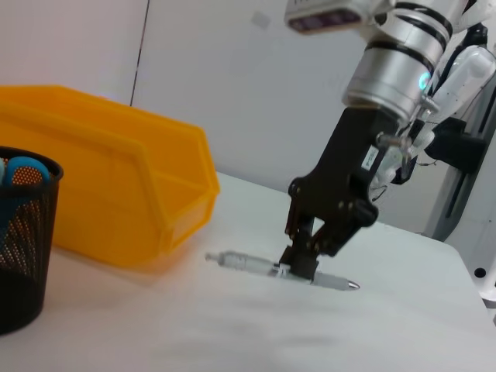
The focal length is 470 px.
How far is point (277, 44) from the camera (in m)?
0.766
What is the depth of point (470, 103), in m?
1.883
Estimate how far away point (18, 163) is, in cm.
33.2
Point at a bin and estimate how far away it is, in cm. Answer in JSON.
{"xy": [101, 194], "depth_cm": 40.0}
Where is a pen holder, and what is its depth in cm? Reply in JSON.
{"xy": [23, 233], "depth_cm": 29.4}
